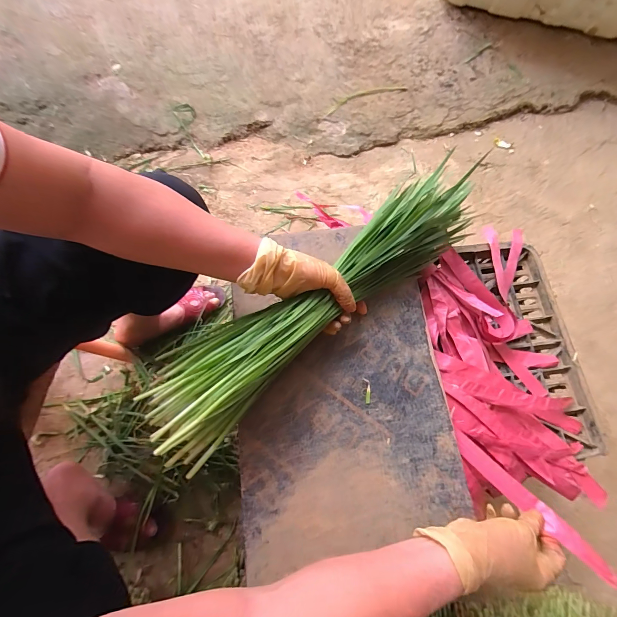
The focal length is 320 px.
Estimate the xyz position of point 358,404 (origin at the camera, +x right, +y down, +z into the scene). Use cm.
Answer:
(6.2, 12.0, 40.7)

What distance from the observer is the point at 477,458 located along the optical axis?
39.3 cm

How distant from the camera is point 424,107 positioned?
0.912 meters

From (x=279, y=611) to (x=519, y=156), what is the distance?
1122 millimetres

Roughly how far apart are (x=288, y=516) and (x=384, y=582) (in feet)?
0.431

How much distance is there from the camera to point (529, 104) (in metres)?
0.943

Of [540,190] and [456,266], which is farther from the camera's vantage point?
[540,190]

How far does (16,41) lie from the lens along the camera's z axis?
832 mm

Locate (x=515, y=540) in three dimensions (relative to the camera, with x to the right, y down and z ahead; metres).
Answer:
(0.194, 0.218, 0.304)

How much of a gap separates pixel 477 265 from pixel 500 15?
0.984m

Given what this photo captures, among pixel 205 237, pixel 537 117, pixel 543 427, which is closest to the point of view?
pixel 205 237

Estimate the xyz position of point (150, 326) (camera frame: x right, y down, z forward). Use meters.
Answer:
(-0.294, 0.033, 0.605)

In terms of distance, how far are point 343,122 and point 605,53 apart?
2.865 feet

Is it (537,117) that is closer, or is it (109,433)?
(109,433)

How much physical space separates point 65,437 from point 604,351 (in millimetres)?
1214

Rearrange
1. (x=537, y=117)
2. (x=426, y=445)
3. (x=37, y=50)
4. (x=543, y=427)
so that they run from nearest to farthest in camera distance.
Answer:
(x=426, y=445), (x=543, y=427), (x=37, y=50), (x=537, y=117)

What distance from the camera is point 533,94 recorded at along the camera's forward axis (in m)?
0.948

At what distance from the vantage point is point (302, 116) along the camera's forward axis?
0.892 metres

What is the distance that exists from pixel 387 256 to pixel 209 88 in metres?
0.812

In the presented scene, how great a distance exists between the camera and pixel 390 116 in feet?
2.961

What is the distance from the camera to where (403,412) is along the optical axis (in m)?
0.403

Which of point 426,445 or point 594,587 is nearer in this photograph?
point 426,445

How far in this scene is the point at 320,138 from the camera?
89.8cm
